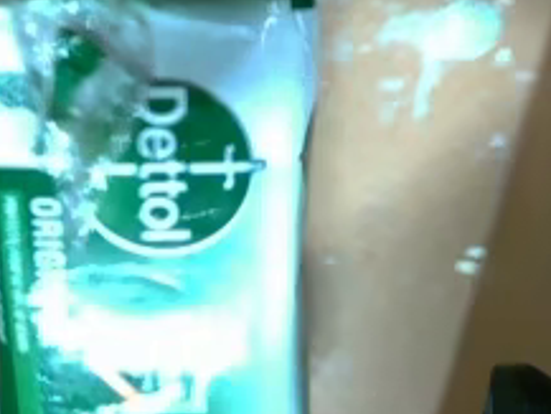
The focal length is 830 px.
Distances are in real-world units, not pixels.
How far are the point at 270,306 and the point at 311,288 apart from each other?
3.3cm

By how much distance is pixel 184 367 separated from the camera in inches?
5.31

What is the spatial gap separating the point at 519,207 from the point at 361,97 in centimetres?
3.4

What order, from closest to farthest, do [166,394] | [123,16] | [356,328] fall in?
1. [123,16]
2. [166,394]
3. [356,328]

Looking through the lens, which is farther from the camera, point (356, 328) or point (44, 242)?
point (356, 328)

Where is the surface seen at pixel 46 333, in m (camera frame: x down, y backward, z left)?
(0.020, -0.130, 0.036)

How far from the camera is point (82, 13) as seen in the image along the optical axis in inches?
4.48

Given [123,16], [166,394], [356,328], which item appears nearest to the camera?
[123,16]

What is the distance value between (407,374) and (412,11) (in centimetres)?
7.3

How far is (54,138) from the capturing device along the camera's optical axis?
0.118 meters

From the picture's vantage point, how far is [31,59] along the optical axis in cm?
11.5

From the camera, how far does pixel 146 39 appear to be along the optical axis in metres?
0.115

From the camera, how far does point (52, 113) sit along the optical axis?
117 millimetres

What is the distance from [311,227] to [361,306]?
19mm

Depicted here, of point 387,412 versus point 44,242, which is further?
point 387,412

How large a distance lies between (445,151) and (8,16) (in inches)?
3.26

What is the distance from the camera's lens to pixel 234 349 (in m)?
0.135

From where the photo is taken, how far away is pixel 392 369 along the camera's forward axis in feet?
0.565

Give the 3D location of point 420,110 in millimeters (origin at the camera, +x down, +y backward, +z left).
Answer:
(-18, -152, -26)

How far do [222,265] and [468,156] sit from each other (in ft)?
0.179

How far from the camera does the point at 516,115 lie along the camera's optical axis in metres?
0.153

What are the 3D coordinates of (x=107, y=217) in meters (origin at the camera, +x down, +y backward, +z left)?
(0.001, -0.123, 0.025)
